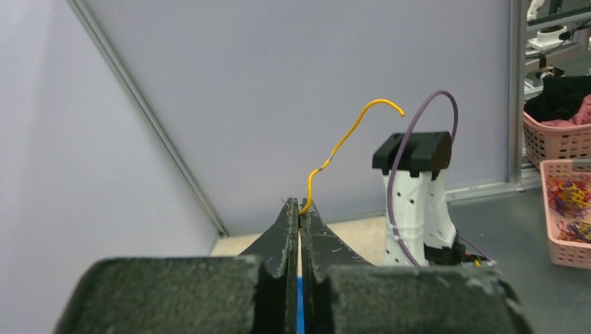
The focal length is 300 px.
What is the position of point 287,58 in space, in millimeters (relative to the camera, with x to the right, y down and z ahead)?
(-34, -290, 806)

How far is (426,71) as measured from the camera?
768 millimetres

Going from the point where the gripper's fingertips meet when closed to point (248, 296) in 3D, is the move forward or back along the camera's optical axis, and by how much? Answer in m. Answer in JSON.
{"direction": "back", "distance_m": 0.114}

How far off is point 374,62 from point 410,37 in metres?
0.101

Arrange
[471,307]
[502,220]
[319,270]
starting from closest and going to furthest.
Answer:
[471,307] < [319,270] < [502,220]

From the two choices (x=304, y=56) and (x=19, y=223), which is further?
(x=304, y=56)

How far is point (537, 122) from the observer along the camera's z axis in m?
0.856

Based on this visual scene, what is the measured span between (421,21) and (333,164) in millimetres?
461

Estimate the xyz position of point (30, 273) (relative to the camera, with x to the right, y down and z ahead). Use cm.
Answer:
(-54.1, 21.4, 59.6)

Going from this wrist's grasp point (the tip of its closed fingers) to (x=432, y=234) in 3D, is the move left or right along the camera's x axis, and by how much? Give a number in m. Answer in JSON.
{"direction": "right", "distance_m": 0.262}

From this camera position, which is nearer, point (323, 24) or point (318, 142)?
point (323, 24)

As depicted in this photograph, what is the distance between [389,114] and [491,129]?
0.280m

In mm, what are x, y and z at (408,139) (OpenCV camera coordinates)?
(182, -46, 506)

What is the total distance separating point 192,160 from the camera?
1047 mm

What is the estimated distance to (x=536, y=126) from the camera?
0.795m

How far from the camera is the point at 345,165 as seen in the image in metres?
0.960

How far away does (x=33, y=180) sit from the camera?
63.0cm

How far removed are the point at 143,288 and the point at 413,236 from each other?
47.3cm

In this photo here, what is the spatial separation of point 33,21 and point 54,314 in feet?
2.157

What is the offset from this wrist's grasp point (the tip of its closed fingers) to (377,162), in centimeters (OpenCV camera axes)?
(12.2, -2.7, 33.0)

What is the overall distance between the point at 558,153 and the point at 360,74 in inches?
22.35

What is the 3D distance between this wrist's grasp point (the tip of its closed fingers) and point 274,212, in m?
0.984

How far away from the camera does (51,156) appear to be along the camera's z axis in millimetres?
670

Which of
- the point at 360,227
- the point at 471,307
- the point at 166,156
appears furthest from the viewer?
the point at 166,156

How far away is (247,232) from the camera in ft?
3.832

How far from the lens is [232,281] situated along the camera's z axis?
0.110 feet

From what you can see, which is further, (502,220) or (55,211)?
(502,220)
